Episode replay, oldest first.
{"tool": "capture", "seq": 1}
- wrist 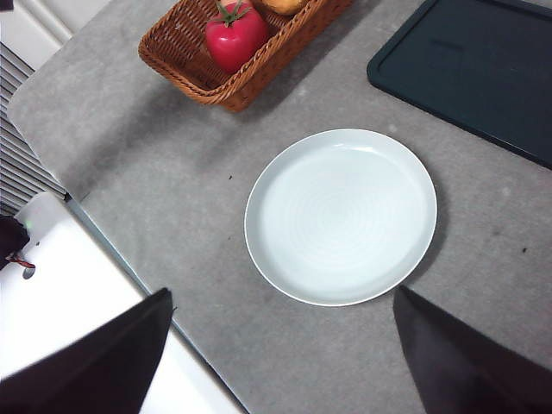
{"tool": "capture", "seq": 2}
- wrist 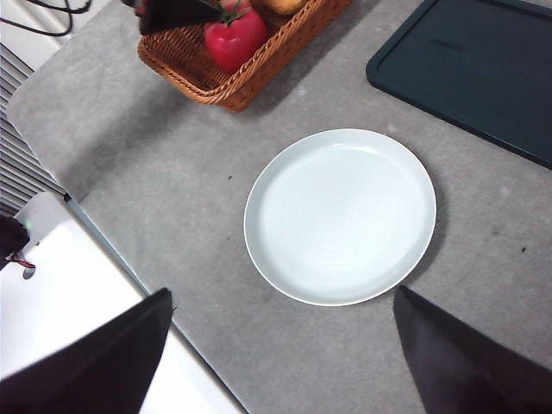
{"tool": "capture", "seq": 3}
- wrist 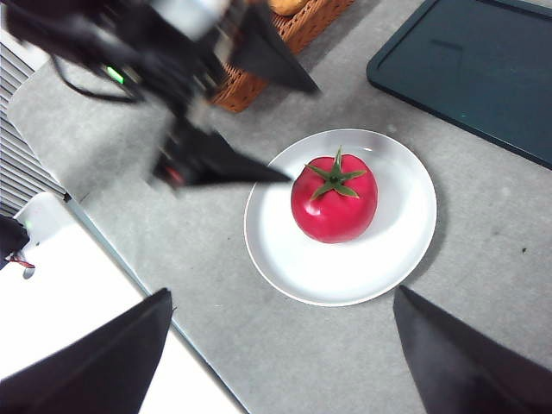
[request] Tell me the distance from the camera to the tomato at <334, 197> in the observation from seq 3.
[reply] 32.6 cm
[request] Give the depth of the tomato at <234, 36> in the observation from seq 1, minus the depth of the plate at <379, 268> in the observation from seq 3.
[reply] 11.2 cm
